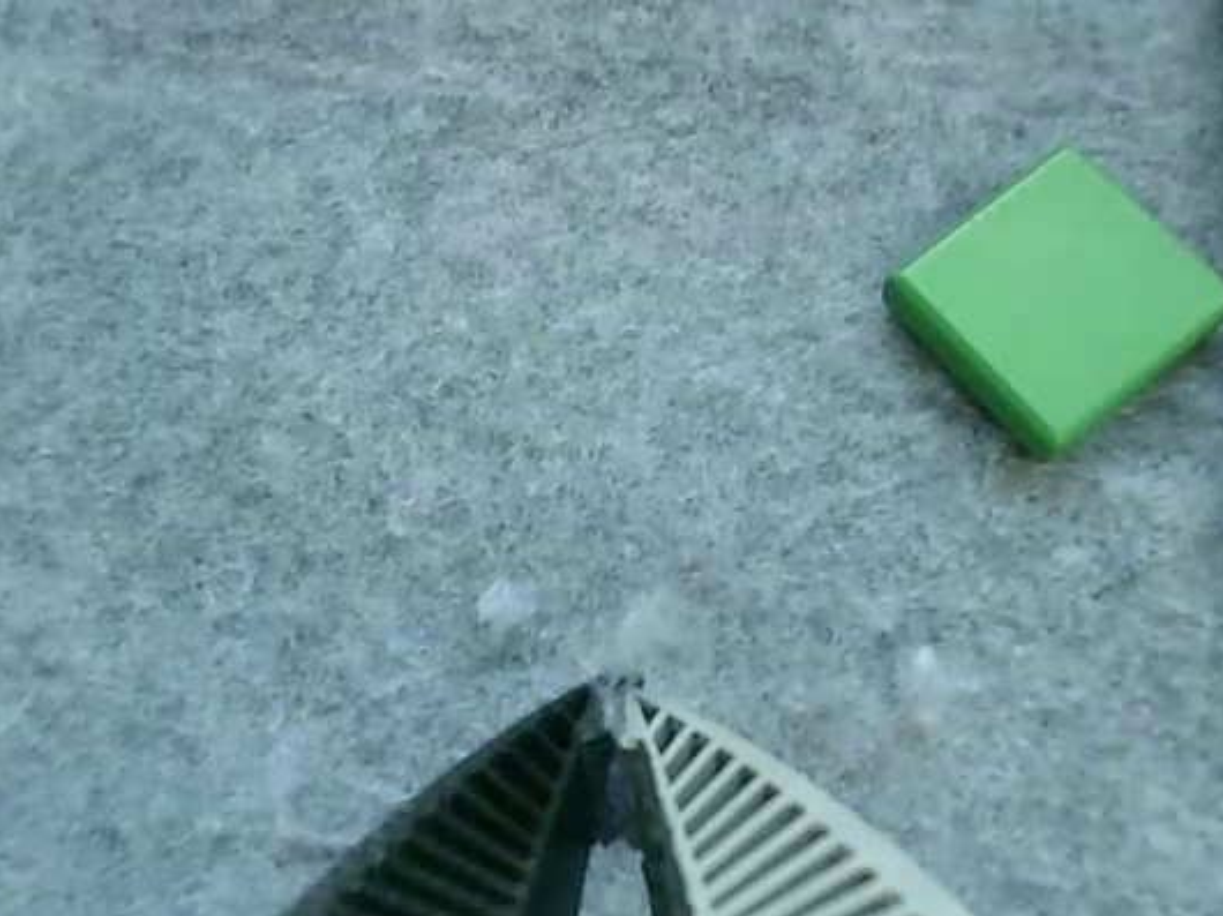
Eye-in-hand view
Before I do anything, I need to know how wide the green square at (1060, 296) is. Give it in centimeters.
3.6 cm
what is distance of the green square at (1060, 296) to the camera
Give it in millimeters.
147 mm
